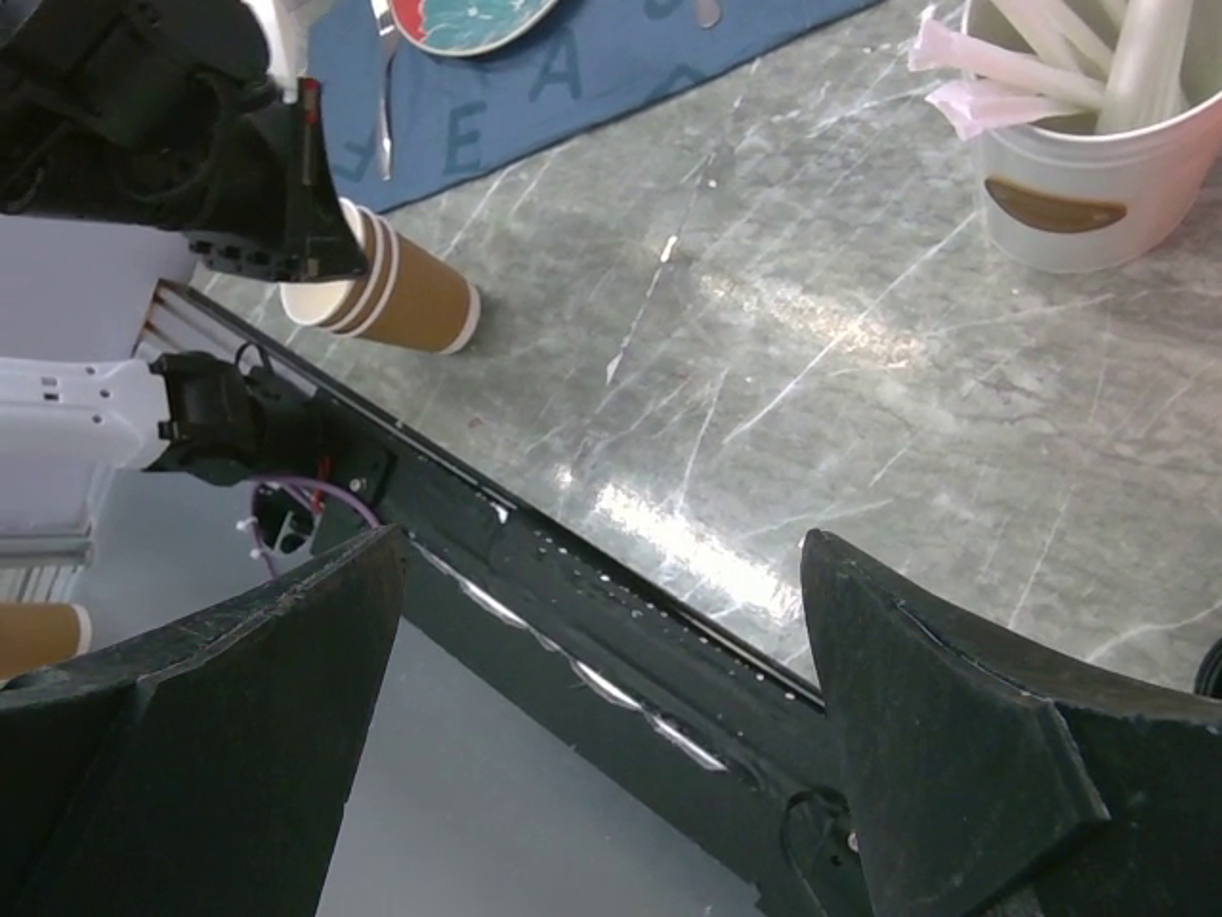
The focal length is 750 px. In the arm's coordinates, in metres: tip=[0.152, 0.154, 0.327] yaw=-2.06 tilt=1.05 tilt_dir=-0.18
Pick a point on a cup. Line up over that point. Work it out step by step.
Cup: at (1079, 201)
Spot straight below the gripper: (890, 536)
Offset right in the image: about 0.099 m
Offset up in the image: about 0.140 m
Image right, in the arm's axes = (cos(yaw), sin(yaw)) = (cos(-2.06), sin(-2.06)) = (-0.470, -0.883)
Image up, in the arm's axes = (-sin(yaw), cos(yaw)) = (0.883, -0.470)
Move = offset right * image right + offset up * image up = 0.099 * (-0.470, -0.883) + 0.140 * (0.883, -0.470) = (0.077, -0.153) m
Goal = tip + move = (0.152, 0.154) + (0.077, -0.153) = (0.229, 0.001) m
Length of the move = sqrt(0.077^2 + (-0.153)^2) = 0.171 m
Lined up before moving (within 0.02 m)? 0.171 >= 0.02, so no
